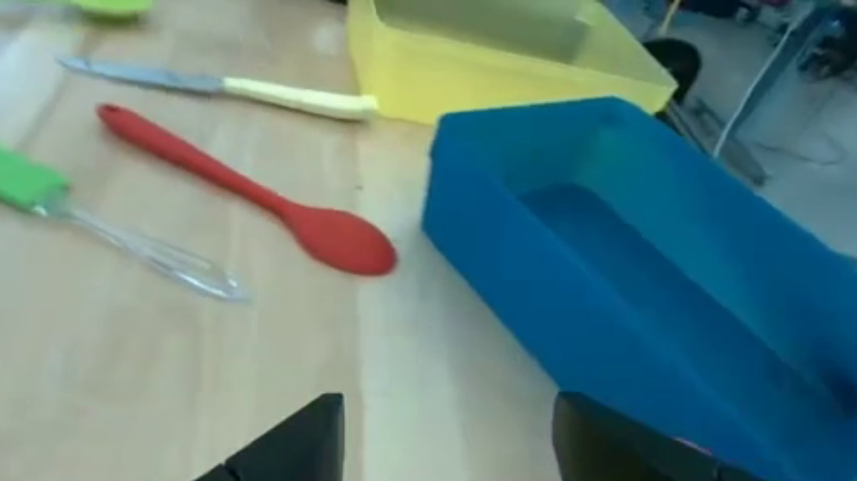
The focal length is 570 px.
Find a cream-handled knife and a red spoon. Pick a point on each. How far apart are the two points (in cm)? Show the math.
Cream-handled knife: at (224, 86), depth ≈ 39.4 cm
Red spoon: at (250, 184), depth ≈ 33.2 cm
Difference across the image ≈ 9.0 cm
Depth difference = 39.4 - 33.2 = 6.2 cm
Total distance = √(difference across the image² + depth difference²) = √(9.0² + 6.2²) = 10.9 cm
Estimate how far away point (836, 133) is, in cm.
314.3
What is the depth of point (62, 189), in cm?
29.6
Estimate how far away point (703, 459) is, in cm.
7.6
